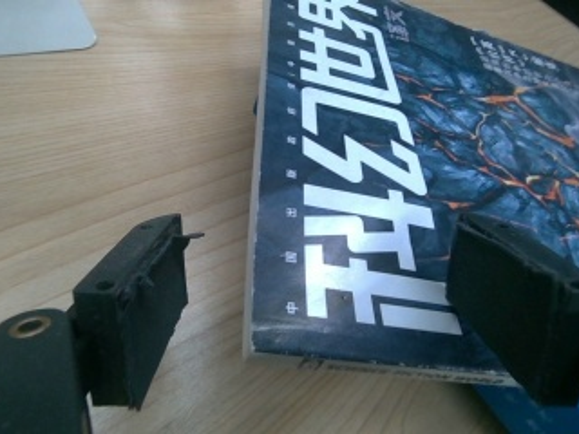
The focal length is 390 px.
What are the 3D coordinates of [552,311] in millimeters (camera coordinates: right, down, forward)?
(42, 15, 64)

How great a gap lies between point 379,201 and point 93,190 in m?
0.11

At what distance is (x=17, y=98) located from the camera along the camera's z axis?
159 mm

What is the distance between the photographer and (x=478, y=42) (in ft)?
0.69

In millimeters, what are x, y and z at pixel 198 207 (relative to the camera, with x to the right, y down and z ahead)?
(-38, -4, 160)

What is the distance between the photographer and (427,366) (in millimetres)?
86

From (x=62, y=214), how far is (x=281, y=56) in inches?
3.85

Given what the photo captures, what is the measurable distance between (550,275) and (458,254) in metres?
0.02

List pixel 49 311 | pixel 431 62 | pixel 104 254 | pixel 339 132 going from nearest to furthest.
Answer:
pixel 49 311 < pixel 339 132 < pixel 104 254 < pixel 431 62

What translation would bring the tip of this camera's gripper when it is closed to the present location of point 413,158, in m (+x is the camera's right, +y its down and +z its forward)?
(0.035, -0.027, 0.018)

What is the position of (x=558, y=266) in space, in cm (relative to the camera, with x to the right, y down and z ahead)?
(4.5, 0.8, 6.7)

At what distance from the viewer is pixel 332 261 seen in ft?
0.27

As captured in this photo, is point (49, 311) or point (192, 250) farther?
point (192, 250)

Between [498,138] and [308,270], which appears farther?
[498,138]

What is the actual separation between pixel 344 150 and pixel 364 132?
0.048 feet

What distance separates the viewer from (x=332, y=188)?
3.81 inches

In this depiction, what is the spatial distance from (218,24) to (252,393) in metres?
0.20

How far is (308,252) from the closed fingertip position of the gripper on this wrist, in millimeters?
31

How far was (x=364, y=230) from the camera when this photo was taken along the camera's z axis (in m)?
0.09

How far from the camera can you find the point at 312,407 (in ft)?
0.43

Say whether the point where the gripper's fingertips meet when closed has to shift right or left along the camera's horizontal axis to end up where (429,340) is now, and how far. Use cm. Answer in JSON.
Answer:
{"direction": "right", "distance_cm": 2.5}

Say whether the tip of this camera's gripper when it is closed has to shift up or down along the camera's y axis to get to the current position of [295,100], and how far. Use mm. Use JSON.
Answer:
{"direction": "up", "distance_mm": 43}

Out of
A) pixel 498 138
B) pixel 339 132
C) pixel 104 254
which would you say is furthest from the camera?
pixel 498 138

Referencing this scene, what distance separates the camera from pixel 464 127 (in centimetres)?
15.5

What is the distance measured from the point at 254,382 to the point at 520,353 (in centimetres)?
8.4

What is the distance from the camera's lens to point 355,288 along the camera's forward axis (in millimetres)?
81
